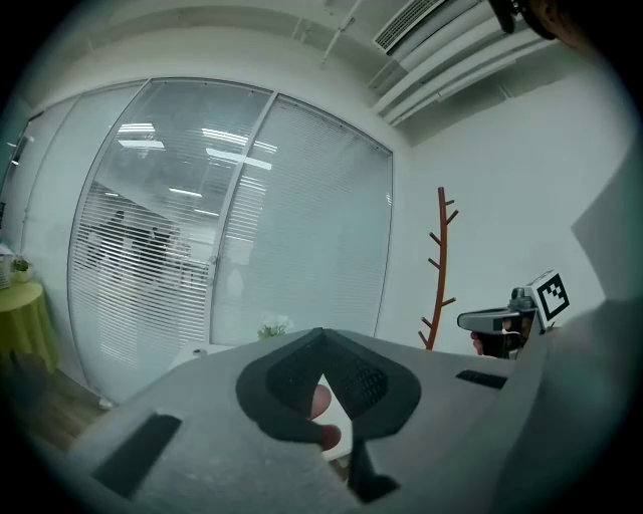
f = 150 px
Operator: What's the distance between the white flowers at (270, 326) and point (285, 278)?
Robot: 11.0in
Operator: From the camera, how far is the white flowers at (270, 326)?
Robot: 29.8in
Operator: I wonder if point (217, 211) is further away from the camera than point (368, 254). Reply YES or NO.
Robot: NO
